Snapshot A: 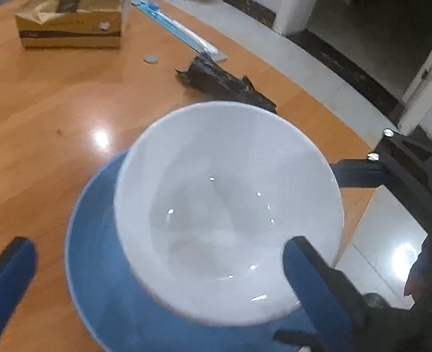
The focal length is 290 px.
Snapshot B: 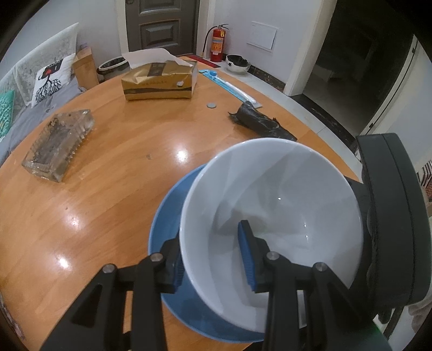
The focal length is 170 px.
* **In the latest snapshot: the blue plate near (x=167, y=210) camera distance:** 15.8 cm.
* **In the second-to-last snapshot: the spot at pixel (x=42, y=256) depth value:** 20.2 cm.
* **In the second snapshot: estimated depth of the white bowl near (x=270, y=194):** 13.7 cm.
